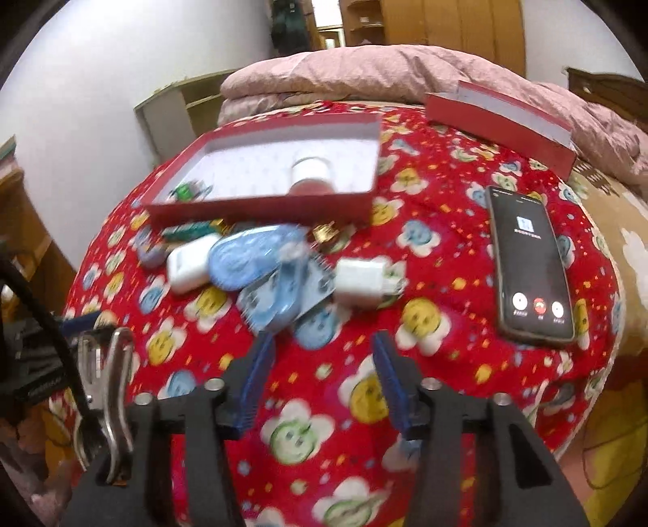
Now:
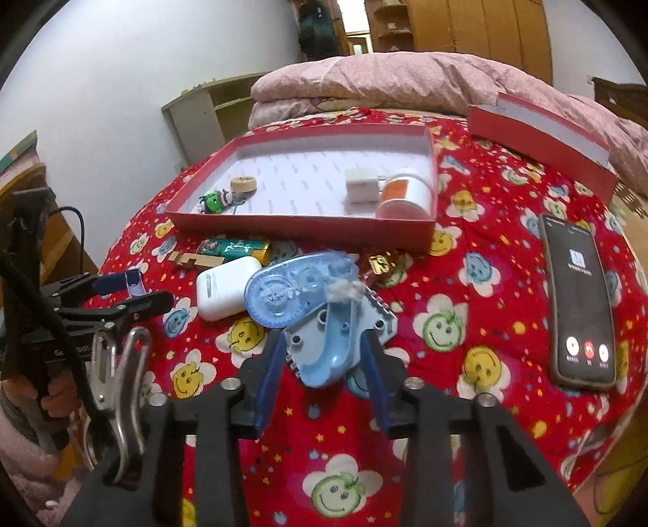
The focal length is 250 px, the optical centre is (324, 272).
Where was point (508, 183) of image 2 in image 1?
[456, 161]
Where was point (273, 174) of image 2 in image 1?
[239, 165]
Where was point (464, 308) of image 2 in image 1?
[402, 267]
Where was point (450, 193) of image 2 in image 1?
[396, 171]
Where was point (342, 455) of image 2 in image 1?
[294, 401]
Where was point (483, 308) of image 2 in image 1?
[420, 266]
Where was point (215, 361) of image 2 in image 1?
[185, 326]
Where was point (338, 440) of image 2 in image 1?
[290, 387]
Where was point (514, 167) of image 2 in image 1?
[465, 147]
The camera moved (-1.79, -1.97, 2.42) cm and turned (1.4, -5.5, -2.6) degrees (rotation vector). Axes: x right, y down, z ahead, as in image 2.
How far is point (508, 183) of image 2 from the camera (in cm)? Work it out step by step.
Same point in image 1: (456, 161)
Lens distortion: too large to triangulate
Estimated depth ≈ 20.5 cm
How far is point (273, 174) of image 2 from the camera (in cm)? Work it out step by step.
Same point in image 1: (239, 165)
Lens distortion: too large to triangulate
Estimated depth ≈ 28.7 cm
